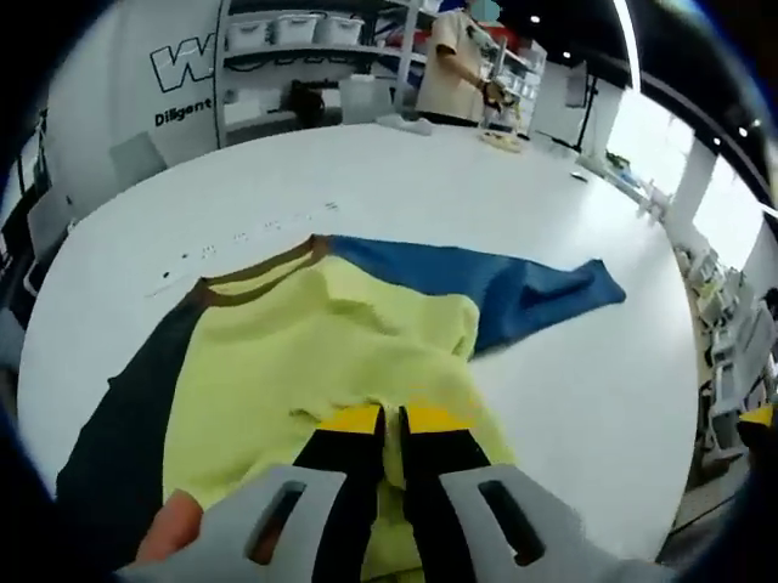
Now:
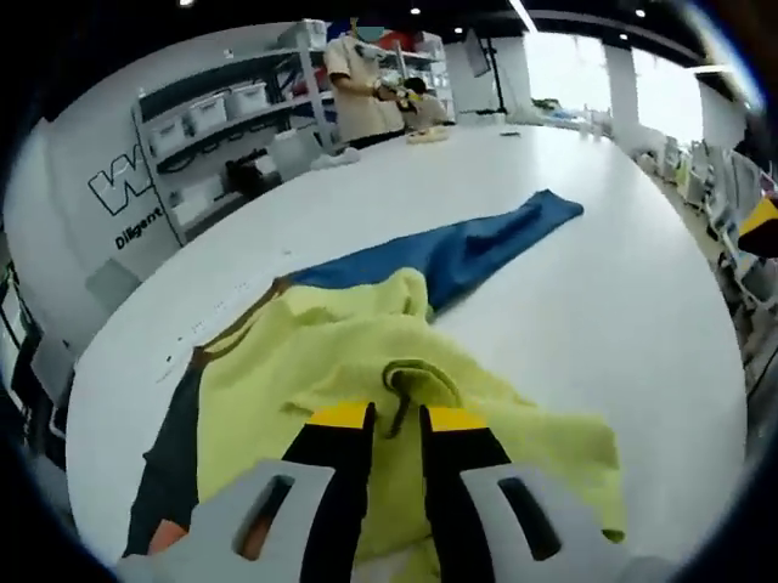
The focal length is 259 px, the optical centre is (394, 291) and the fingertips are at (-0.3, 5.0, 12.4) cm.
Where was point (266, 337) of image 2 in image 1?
[287, 305]
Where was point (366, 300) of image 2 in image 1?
[411, 310]
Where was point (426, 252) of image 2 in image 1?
[484, 283]
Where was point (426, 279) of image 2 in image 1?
[479, 318]
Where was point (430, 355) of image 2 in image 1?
[466, 412]
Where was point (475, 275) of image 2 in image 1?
[522, 330]
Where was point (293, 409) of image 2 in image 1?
[301, 414]
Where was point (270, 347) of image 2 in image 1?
[288, 319]
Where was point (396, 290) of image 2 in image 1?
[453, 322]
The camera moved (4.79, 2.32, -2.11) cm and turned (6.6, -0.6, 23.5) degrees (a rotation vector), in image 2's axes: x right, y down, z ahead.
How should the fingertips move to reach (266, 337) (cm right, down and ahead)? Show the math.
In image 1: (287, 305)
Lens distortion: too large to triangulate
Depth ~ 20.1 cm
Right of the camera ~ -11.0 cm
Down from the camera ~ 3.9 cm
From the fingertips = (right, down, depth) - fingertips = (-11.0, 3.9, 20.1) - (-0.3, 5.0, 12.4) = (-10.7, -1.1, 7.7) cm
Is that point where the fingertips would close? no
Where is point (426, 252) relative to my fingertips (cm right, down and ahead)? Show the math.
In image 1: (484, 283)
Lens distortion: small
Corrected for the turn = (484, 283) rotated by (-6.6, 0.6, -23.5) degrees = (482, 276)
Parallax in x = 482 - 426 = 56 px
Pixels from centre = 482 - 394 = 88 px
Depth = (focal length * move right - pixels from centre * move ahead) / parallax = (259 * 4.79 - 88 * (-2.11)) / 56 = (1240.61 - (-185.68)) / 56 = 1426.29 / 56 = 25.5 cm
Right of the camera = (x - centre x) * depth / focal length = (426 - 394) * 25.5 / 259 = 3.2 cm
Down from the camera = (y - centre y) * depth / focal length = (252 - 291) * 25.5 / 259 = -3.8 cm
From the fingertips = (right, down, depth) - fingertips = (3.2, -3.8, 25.5) - (-0.3, 5.0, 12.4) = (3.5, -8.8, 13.1) cm
Is that point where the fingertips would close? no
